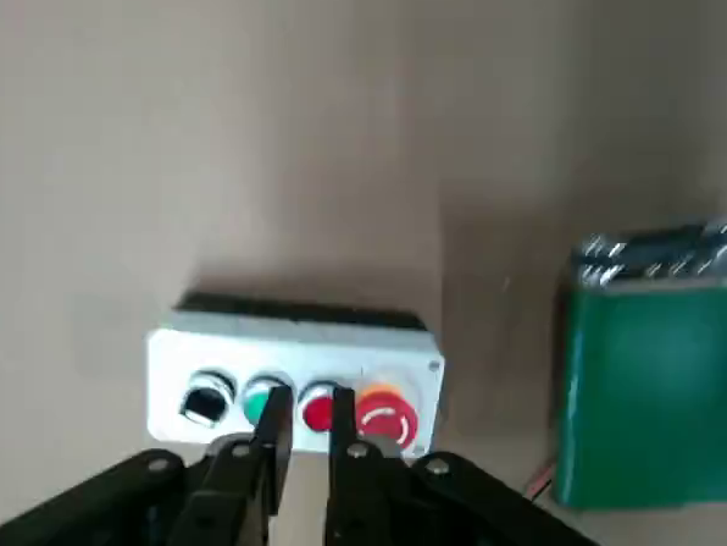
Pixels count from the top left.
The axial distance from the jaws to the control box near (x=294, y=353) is 0.11 meters.
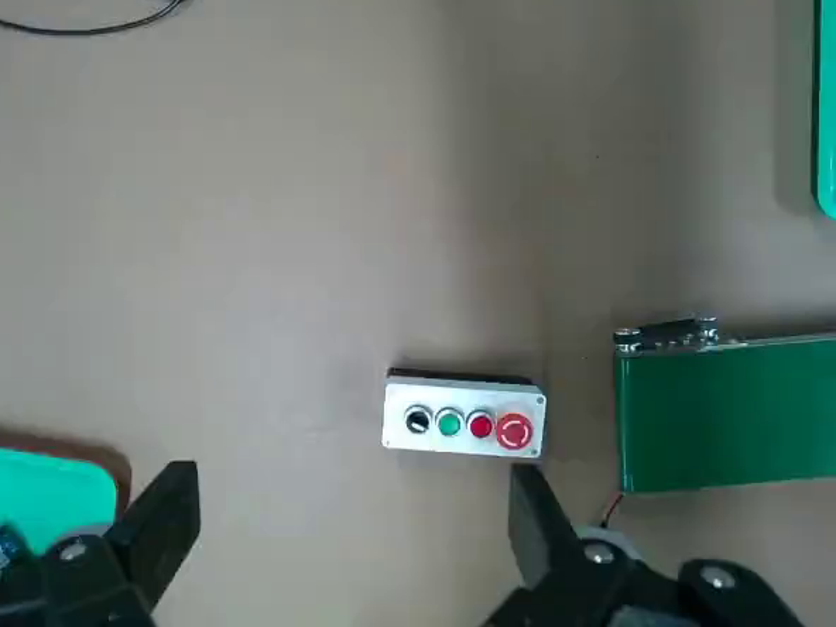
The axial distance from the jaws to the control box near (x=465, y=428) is 0.41 meters.
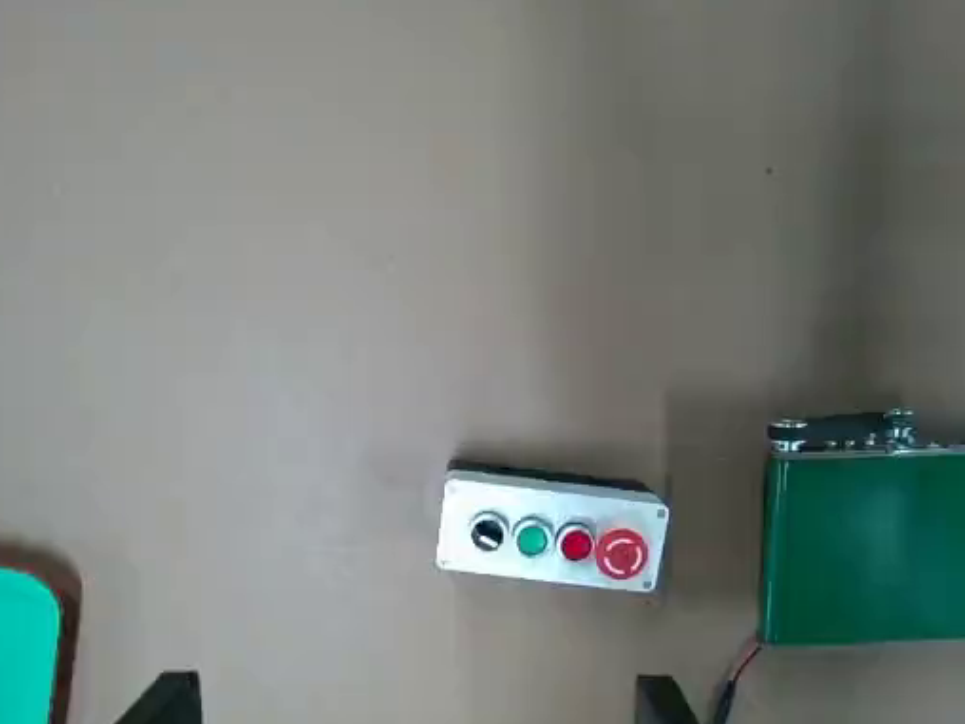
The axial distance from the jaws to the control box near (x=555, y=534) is 0.39 meters.
